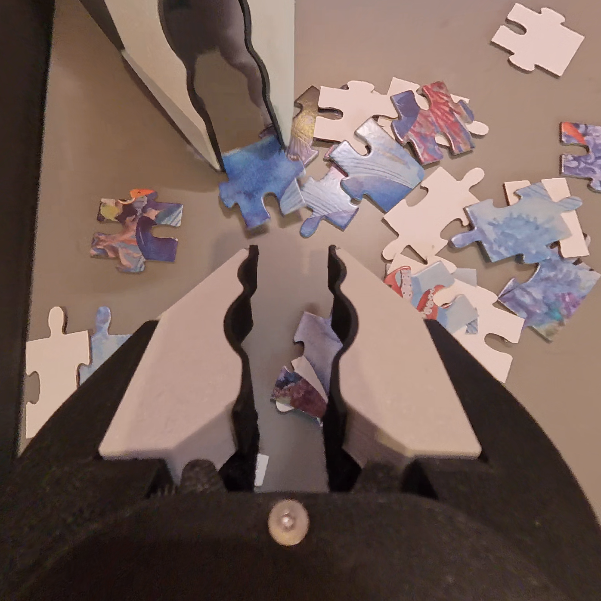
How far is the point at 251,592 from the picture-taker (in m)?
0.04

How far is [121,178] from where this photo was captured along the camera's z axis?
19.3 centimetres

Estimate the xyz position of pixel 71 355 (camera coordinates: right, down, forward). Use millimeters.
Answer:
(-116, 27, 175)

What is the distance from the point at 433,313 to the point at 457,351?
97mm

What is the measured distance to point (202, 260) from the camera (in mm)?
186

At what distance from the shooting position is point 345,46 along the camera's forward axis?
0.21 meters

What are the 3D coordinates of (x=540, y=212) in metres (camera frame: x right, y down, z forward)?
(0.130, -0.049, 0.189)

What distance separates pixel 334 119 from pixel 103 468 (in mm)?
199

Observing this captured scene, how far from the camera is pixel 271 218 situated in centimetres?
19.0

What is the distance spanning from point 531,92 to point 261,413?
0.793 ft

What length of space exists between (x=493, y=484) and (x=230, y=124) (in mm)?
207

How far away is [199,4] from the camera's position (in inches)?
8.31

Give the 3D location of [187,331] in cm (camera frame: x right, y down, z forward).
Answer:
(-2.9, 0.7, 8.9)

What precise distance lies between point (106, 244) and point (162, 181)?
4.7 centimetres

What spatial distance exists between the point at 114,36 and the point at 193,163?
68 millimetres

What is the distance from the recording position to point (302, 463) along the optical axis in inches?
6.75

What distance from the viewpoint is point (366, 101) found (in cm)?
20.0

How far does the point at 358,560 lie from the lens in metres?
0.05
